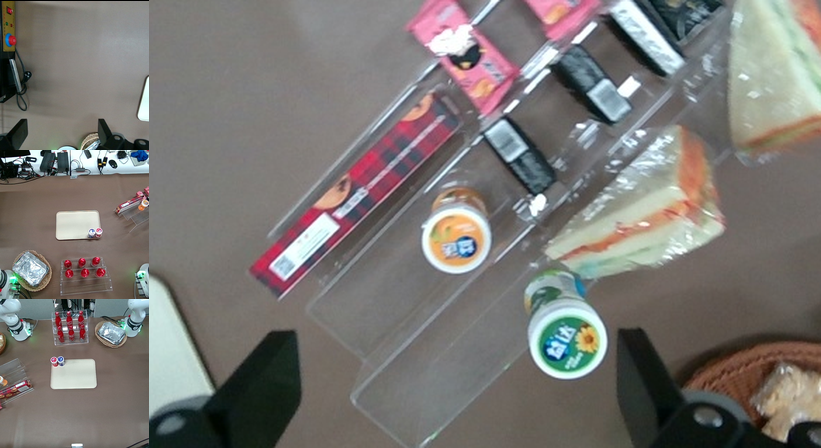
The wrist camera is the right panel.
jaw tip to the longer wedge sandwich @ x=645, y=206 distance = 23.9 cm
